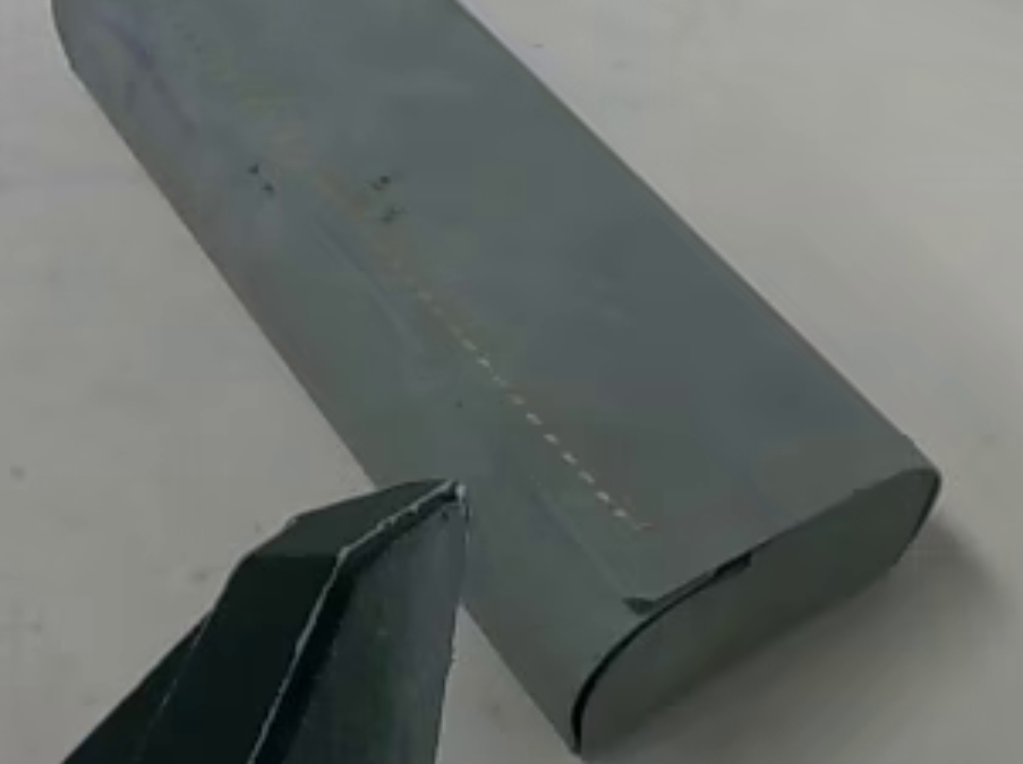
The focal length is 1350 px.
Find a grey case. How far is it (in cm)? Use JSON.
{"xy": [474, 286], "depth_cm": 15.8}
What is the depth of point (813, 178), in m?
0.228
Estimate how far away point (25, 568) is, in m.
0.156
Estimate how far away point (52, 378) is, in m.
0.176
